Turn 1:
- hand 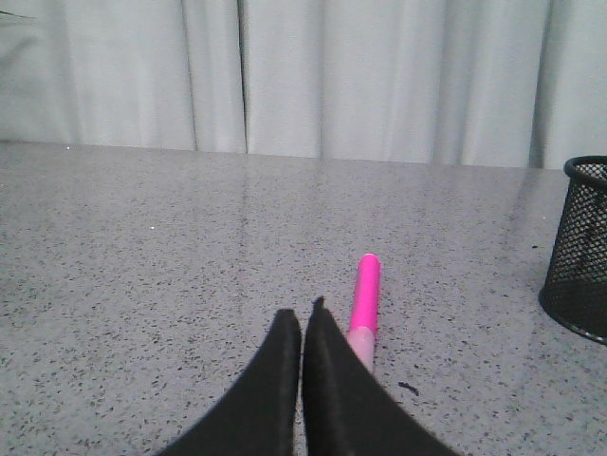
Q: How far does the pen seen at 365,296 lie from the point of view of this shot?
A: The picture puts the pen seen at 365,296 at a depth of 0.296 meters.
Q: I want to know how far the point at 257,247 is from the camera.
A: The camera sees the point at 257,247 at a depth of 0.382 meters.
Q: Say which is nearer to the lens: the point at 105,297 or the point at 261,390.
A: Measured from the camera, the closer of the point at 105,297 and the point at 261,390 is the point at 261,390.
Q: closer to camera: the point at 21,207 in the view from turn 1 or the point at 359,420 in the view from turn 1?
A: The nearer to the camera, of the point at 21,207 in the view from turn 1 and the point at 359,420 in the view from turn 1, is the point at 359,420 in the view from turn 1.
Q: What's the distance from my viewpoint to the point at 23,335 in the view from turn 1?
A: In camera coordinates, the point at 23,335 in the view from turn 1 has a depth of 0.266 meters.
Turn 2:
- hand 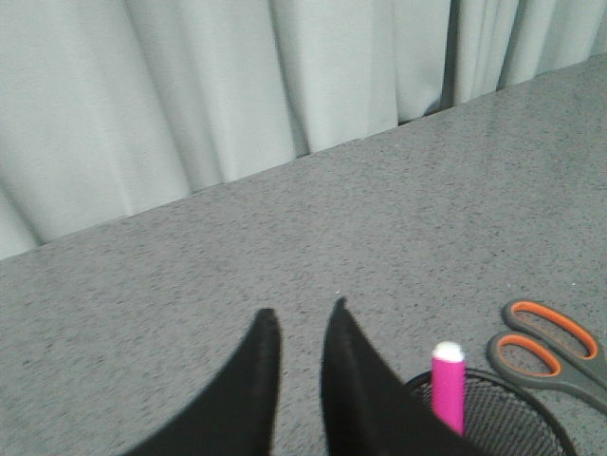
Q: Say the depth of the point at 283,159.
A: From the lens, the point at 283,159 is about 0.558 meters away.
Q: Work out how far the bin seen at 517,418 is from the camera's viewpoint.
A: In this image, the depth of the bin seen at 517,418 is roughly 0.237 meters.
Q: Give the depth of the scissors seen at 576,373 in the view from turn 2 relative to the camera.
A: The scissors seen at 576,373 in the view from turn 2 has a depth from the camera of 0.337 meters.
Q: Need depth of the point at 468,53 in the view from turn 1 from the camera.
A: Along the camera's viewing axis, the point at 468,53 in the view from turn 1 is 0.623 meters out.
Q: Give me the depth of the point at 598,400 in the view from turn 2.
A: The distance between the camera and the point at 598,400 in the view from turn 2 comes out to 0.322 meters.
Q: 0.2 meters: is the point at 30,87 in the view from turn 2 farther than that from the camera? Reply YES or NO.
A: YES
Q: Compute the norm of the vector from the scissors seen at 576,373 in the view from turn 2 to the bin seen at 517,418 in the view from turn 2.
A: The segment joining the scissors seen at 576,373 in the view from turn 2 and the bin seen at 517,418 in the view from turn 2 has a length of 0.132 meters.
